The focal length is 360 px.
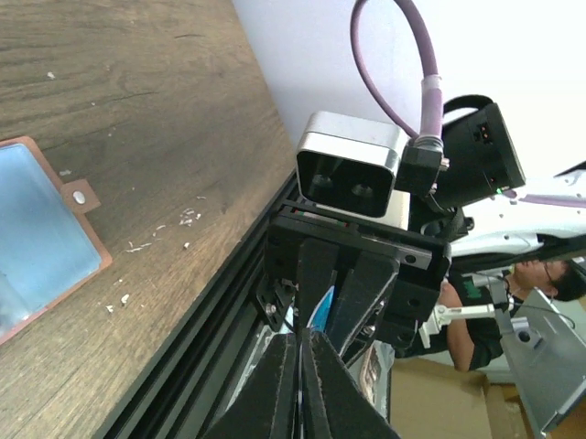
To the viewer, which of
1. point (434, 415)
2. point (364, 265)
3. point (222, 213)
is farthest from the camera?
point (434, 415)

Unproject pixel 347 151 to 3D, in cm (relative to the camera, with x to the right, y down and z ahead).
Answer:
(2.0, -2.8, 14.2)

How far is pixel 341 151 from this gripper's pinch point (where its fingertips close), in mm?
80

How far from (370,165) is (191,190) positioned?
0.952ft

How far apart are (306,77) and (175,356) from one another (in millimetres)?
562

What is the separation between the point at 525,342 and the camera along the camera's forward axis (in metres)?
0.844

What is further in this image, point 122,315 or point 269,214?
point 269,214

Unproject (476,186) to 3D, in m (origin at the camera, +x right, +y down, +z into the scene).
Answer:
(0.112, -0.023, 0.223)

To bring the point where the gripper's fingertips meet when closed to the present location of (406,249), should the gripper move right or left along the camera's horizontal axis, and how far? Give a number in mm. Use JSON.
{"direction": "right", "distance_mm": 58}

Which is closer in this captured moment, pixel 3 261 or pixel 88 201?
pixel 3 261

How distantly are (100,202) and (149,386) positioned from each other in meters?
0.152

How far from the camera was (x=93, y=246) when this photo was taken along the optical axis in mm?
263

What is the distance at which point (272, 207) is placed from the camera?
56.1 cm

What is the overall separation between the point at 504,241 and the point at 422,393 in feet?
10.384

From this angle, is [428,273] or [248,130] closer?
[428,273]

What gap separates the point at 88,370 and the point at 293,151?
1.756 ft

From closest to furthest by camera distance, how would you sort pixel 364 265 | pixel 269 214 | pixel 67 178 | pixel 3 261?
pixel 364 265, pixel 3 261, pixel 67 178, pixel 269 214

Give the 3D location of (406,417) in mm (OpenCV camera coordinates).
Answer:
(895, 1596, 2910)

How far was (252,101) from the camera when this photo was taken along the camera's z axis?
58.7 cm

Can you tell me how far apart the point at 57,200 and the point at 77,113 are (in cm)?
8.4

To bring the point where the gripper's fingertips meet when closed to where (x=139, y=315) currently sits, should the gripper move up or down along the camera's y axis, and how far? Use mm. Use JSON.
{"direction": "down", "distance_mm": 41}

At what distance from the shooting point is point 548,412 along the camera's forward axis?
66.3 centimetres

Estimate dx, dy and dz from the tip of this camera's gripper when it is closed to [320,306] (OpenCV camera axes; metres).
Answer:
(0.010, 0.004, 0.069)

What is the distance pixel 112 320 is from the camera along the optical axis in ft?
0.881

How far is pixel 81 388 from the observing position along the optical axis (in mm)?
237

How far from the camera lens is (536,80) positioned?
1.957ft

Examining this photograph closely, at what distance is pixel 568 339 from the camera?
722 millimetres
